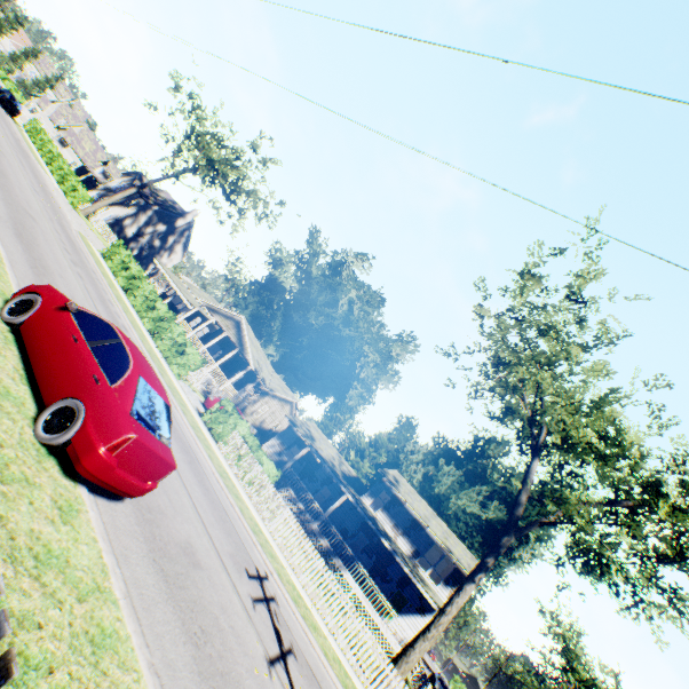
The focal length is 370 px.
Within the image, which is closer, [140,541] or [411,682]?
[140,541]

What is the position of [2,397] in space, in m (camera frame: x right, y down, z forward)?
(-4.90, 0.76, 5.25)

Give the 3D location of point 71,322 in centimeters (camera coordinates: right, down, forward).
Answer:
(-499, -42, 666)

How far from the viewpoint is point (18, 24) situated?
255 ft

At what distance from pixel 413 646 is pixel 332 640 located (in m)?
3.60

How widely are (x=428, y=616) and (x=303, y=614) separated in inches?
832

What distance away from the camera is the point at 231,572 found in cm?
918

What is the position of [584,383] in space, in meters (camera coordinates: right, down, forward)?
(12.40, 2.02, 19.07)

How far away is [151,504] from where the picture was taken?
301 inches

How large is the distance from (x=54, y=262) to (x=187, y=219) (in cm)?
4431

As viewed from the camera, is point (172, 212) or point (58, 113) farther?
point (58, 113)

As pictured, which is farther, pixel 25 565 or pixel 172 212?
pixel 172 212

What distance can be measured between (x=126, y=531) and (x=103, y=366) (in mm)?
2761

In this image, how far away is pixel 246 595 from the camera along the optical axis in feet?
29.8

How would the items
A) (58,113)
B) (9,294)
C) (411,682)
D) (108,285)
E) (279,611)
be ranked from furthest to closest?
(58,113), (411,682), (108,285), (279,611), (9,294)

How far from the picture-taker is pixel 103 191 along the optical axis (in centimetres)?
5224

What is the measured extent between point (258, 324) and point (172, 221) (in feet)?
82.1

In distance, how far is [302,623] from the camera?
11.7 m

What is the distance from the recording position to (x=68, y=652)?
3.58 meters

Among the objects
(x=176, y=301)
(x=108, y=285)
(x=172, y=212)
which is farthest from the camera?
(x=172, y=212)

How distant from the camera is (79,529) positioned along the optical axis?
490cm

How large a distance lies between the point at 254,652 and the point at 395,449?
49869 millimetres

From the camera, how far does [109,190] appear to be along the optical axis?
52243mm
